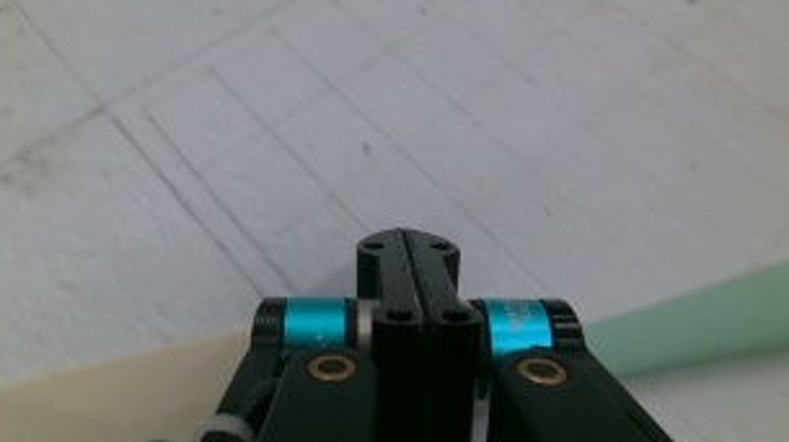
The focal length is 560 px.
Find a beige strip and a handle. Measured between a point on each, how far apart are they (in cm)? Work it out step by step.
Beige strip: at (112, 396), depth ≈ 10.6 cm
Handle: at (756, 314), depth ≈ 11.5 cm
Offset across the image ≈ 12.9 cm
Depth offset = 11.5 - 10.6 = 0.9 cm
Straight-line distance = √(offset across the image² + depth offset²) = √(12.9² + 0.9²) = 12.9 cm
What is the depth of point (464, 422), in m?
0.079
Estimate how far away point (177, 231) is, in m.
0.121
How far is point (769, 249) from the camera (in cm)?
12.2
